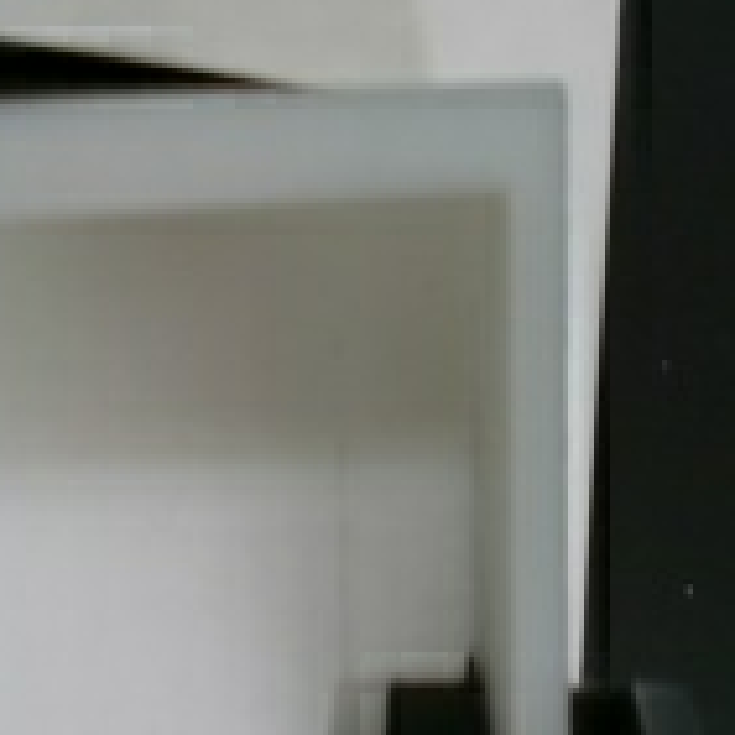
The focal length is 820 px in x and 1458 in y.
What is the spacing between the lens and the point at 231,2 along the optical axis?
0.145 metres

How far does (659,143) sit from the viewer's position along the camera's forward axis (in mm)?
176

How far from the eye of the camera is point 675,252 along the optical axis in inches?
7.00

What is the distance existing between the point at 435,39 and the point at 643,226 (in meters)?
0.060

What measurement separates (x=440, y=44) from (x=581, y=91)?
26 mm

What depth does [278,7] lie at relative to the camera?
0.145 m

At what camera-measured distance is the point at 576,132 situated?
14.7 centimetres

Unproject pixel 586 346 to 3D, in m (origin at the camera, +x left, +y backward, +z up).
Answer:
(-0.041, -0.150, 0.002)

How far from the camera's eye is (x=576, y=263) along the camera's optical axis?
0.489 ft

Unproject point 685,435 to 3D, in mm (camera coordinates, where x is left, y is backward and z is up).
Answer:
(-72, -181, -9)

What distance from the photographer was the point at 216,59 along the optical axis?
0.476 feet

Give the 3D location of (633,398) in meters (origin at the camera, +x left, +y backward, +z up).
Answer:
(-0.060, -0.180, -0.004)

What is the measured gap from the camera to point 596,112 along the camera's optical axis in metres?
0.147

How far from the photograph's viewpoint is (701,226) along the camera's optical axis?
0.581ft
